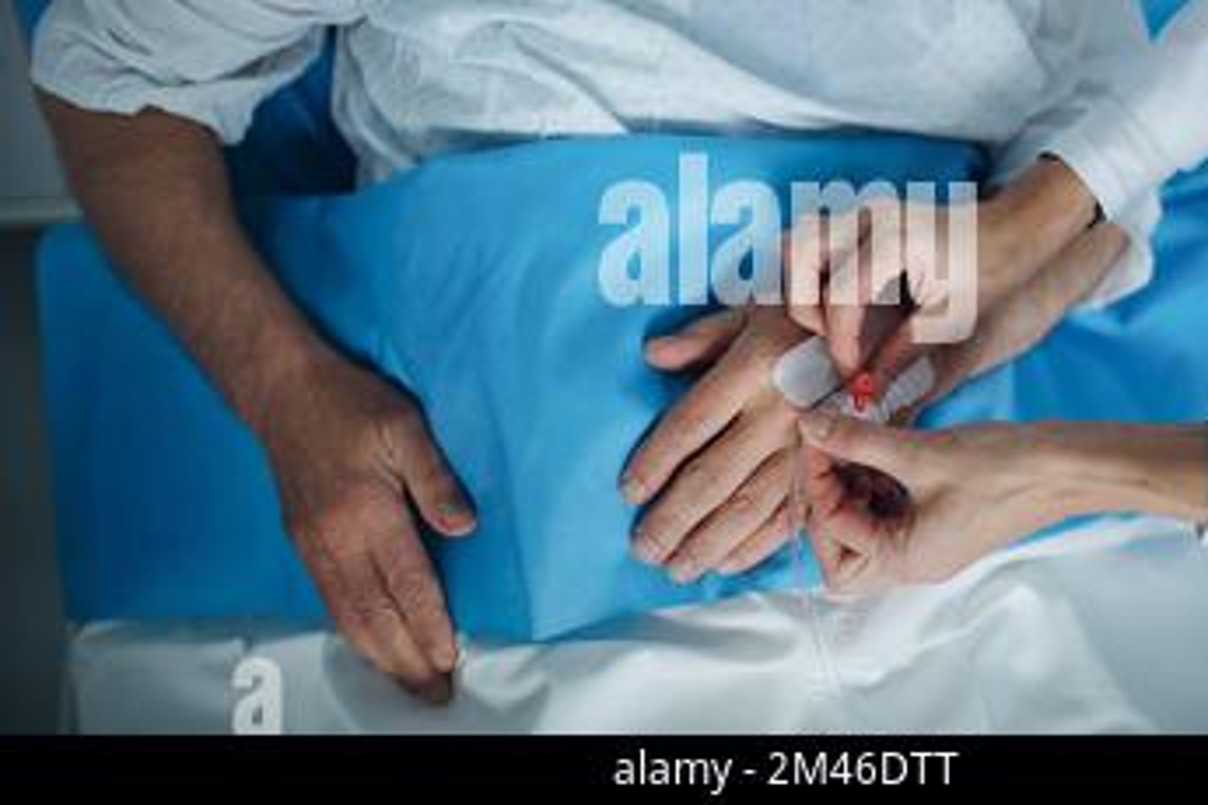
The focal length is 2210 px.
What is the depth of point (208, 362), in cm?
120.5
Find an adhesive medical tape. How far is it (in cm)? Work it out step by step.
Pixel: (824, 379)
Opposite edges: (775, 372), (929, 390)
Apparent size = sqrt((929 - 775)^2 + (390 - 372)^2) = 155 px
Actual size: about 8.0 cm
Depth = focal length * actual size / apparent size = 2210 * 8.0 / 155 = 114.1 cm
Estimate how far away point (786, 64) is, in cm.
117.7
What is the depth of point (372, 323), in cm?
119.5
